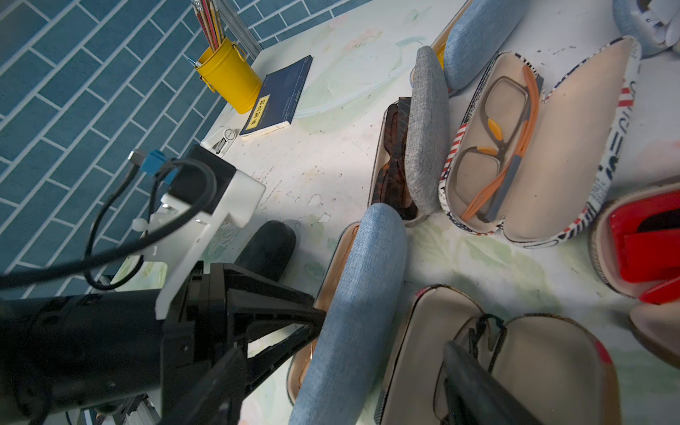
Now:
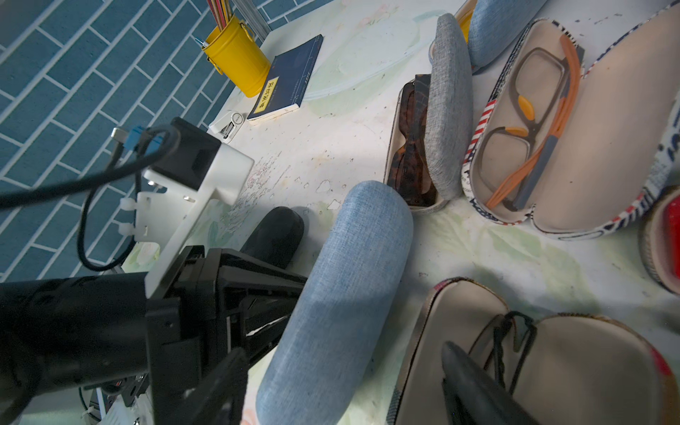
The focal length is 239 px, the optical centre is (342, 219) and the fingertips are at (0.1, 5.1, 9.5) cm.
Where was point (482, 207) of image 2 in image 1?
[458, 219]
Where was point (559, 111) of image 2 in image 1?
[522, 132]
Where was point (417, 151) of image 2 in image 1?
[399, 168]
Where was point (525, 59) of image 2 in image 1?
[493, 86]
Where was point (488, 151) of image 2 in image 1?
[462, 169]
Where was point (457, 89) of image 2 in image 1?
[434, 115]
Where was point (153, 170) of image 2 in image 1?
[170, 195]
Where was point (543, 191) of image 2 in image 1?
[511, 204]
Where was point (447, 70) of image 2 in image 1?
[424, 98]
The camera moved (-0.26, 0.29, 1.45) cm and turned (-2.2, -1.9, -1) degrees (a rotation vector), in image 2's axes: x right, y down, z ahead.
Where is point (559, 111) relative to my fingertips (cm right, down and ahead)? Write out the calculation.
In image 1: (522, 132)
Lens distortion: small
Corrected for the turn = (522, 132) rotated by (2.2, 1.9, 1) degrees = (539, 122)
Shift in x = 539 - 559 = -20 px
Pixels from centre = 539 - 342 = 197 px
Depth = (focal length * move right - pixels from centre * move ahead) / shift = (239 * (-0.26) - 197 * 1.45) / (-20) = (-62.14 - 285.65) / (-20) = -347.79 / (-20) = 17.4 cm
Right of the camera: about 15.8 cm
Down from the camera: about -7.4 cm
Offset = (right, down, depth) - fingertips = (15.8, -7.4, 17.4) - (0.1, 5.1, 9.5) = (15.7, -12.5, 7.9) cm
Between the fingers? no
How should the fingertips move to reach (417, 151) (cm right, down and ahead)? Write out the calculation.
In image 1: (399, 168)
Lens distortion: small
Corrected for the turn = (399, 168) rotated by (2.2, 1.9, 1) degrees = (409, 159)
Shift in x = 409 - 417 = -8 px, too small to triangulate
Estimated depth: about 22.0 cm
Right of the camera: about 6.9 cm
Down from the camera: about -5.9 cm
Offset = (right, down, depth) - fingertips = (6.9, -5.9, 22.0) - (0.1, 5.1, 9.5) = (6.8, -11.0, 12.5) cm
Between the fingers? no
